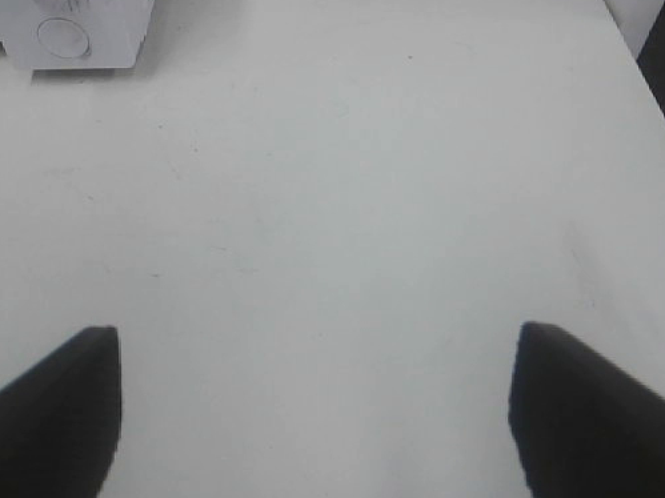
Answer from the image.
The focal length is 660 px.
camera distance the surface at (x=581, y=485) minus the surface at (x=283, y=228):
-341 millimeters.
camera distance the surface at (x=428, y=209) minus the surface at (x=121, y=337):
59 millimeters.
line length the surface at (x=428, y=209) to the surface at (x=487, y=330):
95 millimeters.
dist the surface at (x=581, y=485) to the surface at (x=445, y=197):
368 millimeters.
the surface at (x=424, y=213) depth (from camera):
449 millimeters.
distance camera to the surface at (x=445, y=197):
458 millimeters.
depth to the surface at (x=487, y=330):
400 millimeters.
